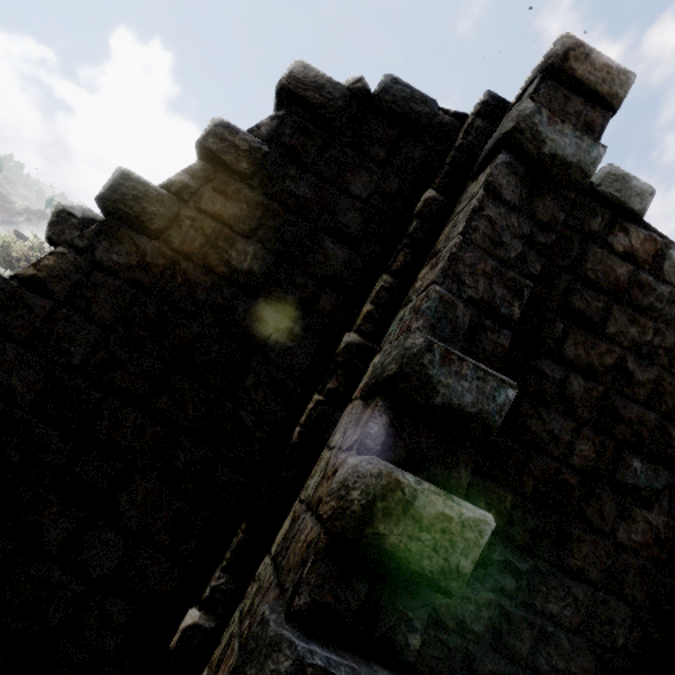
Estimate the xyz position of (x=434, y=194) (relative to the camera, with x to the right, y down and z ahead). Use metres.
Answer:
(0.93, -1.38, 5.12)

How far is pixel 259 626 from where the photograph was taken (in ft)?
8.58

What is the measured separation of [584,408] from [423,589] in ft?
10.8

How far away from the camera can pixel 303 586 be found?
2.57 metres

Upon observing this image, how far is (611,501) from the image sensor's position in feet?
16.9

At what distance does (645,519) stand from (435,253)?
344 centimetres

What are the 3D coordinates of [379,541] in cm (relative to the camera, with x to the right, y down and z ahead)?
(22, 105, 257)

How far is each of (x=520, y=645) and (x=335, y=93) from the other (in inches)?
222

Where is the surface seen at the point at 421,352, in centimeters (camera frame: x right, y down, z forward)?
(54, 10, 335)

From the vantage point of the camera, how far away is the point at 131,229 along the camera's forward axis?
4757 mm

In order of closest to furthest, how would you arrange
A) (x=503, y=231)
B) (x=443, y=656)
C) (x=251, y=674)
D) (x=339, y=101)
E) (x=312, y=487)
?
(x=251, y=674) → (x=312, y=487) → (x=503, y=231) → (x=443, y=656) → (x=339, y=101)

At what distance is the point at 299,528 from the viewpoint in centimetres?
342

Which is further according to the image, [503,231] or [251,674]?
[503,231]

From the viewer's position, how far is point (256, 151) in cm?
508

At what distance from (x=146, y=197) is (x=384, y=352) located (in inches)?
106

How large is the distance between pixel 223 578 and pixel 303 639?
1.90 m

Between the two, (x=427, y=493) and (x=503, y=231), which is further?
(x=503, y=231)

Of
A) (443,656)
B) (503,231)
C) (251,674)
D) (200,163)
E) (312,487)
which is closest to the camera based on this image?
(251,674)

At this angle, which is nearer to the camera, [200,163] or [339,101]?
[200,163]

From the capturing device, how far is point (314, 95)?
210 inches

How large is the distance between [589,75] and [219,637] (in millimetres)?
5702

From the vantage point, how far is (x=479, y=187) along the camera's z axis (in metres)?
4.43

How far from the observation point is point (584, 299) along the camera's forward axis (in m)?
5.59
